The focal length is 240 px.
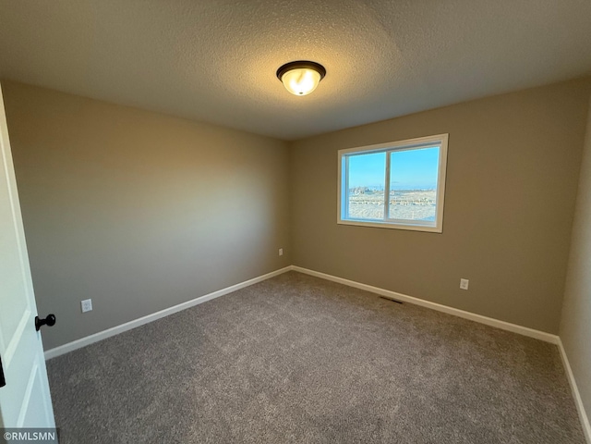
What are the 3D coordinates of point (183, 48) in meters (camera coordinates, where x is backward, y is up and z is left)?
(-1.49, 1.08, 0.70)

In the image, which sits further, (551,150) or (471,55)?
(551,150)

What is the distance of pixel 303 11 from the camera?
1.23 meters

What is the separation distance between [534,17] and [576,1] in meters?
0.15

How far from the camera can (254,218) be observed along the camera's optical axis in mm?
3623

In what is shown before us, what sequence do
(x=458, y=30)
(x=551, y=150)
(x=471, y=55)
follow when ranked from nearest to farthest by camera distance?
(x=458, y=30) → (x=471, y=55) → (x=551, y=150)

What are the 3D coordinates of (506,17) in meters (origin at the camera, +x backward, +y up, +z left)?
(-1.25, 1.08, -1.11)

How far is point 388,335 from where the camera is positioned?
2.31 metres

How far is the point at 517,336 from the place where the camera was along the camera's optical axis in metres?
2.26

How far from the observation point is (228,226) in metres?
3.30

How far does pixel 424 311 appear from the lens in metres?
2.76

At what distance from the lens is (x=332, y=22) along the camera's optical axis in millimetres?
1306

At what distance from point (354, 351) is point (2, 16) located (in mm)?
3057

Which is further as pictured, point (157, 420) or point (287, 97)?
point (287, 97)

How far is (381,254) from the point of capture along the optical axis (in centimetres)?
318

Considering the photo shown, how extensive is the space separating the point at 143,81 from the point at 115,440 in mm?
2408

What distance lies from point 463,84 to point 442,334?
2.26 meters

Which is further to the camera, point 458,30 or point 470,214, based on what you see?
point 470,214

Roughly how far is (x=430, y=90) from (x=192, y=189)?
8.79 feet

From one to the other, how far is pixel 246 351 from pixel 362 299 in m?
1.64

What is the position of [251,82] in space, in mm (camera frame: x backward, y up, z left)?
(-1942, 1133, 358)

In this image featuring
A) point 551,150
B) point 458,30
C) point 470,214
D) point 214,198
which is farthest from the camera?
point 214,198

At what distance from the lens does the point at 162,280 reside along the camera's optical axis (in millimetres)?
2703
